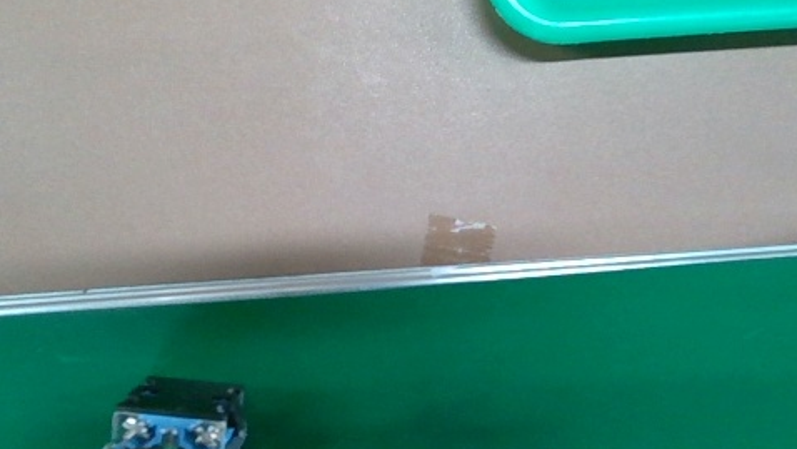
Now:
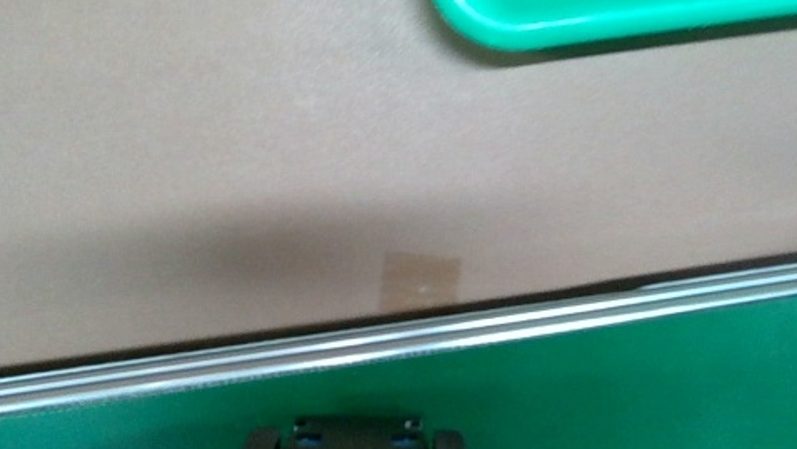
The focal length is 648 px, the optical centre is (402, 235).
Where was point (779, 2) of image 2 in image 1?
[785, 17]
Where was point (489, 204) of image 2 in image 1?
[523, 179]
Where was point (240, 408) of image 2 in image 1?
[309, 316]
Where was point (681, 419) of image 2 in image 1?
[679, 357]
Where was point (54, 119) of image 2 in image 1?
[157, 80]
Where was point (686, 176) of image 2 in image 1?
[698, 166]
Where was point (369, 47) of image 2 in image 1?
[429, 36]
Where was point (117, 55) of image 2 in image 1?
[215, 30]
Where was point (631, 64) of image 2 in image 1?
[654, 65]
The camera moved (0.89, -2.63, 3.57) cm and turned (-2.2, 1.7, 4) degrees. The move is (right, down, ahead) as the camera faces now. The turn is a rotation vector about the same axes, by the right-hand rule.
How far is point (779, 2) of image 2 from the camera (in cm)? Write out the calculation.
Match in image 1: (785, 17)
Lens distortion: small
Corrected for the turn = (785, 17) rotated by (2.2, -1.7, -4) degrees = (748, -33)
Disparity in y = -33 - 2 = -35 px
Pixels from centre = -33 - 235 = -268 px
Depth = (focal length * move down - pixels from centre * move ahead) / disparity = (648 * (-2.63) - (-268) * 3.57) / (-35) = (-1704.24 - (-956.76)) / (-35) = -747.48 / (-35) = 21.4 cm
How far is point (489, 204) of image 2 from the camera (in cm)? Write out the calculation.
Match in image 1: (523, 179)
Lens distortion: small
Corrected for the turn = (523, 179) rotated by (2.2, -1.7, -4) degrees = (499, 147)
Disparity in y = 147 - 204 = -57 px
Pixels from centre = 147 - 235 = -88 px
Depth = (focal length * move down - pixels from centre * move ahead) / disparity = (648 * (-2.63) - (-88) * 3.57) / (-57) = (-1704.24 - (-314.16)) / (-57) = -1390.08 / (-57) = 24.4 cm
